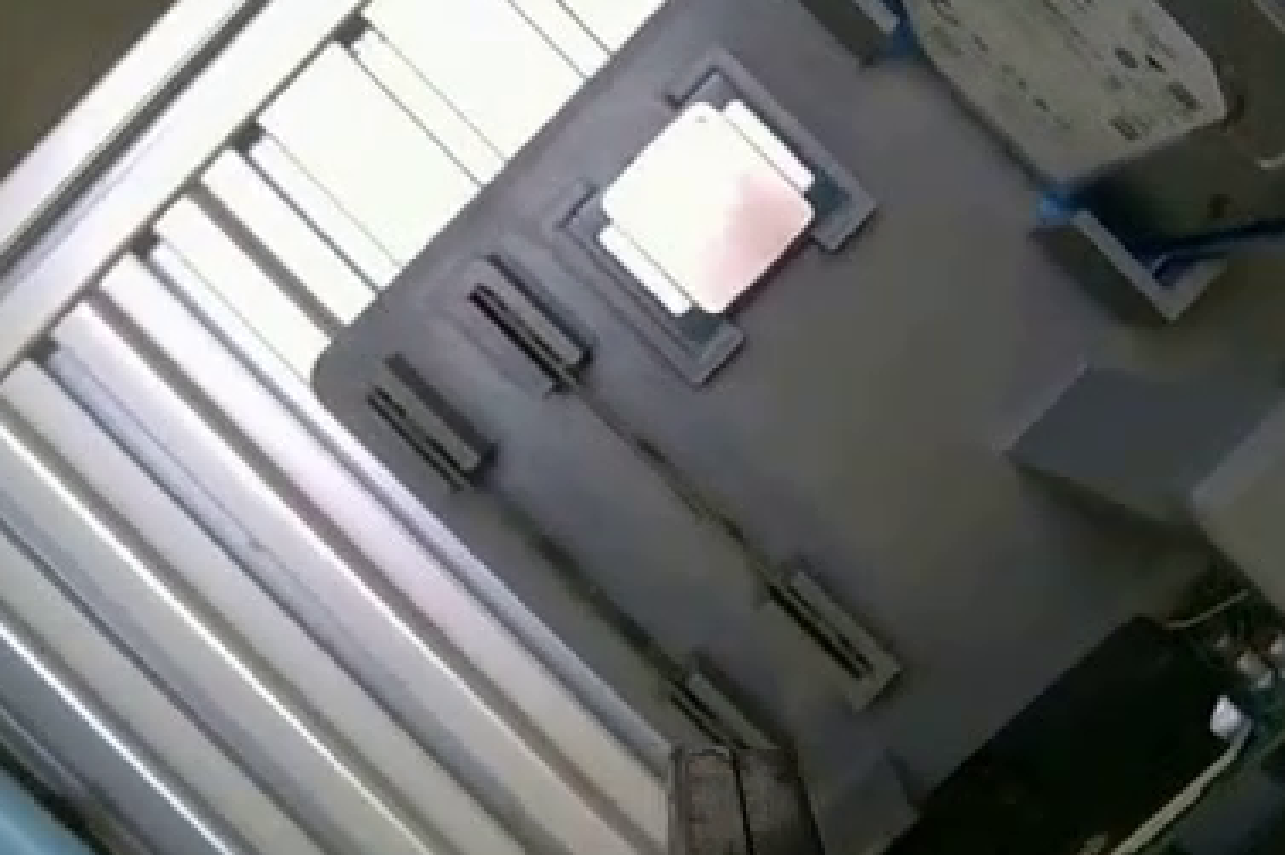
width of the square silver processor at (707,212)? 5.0 cm.
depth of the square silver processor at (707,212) 33.3 cm.
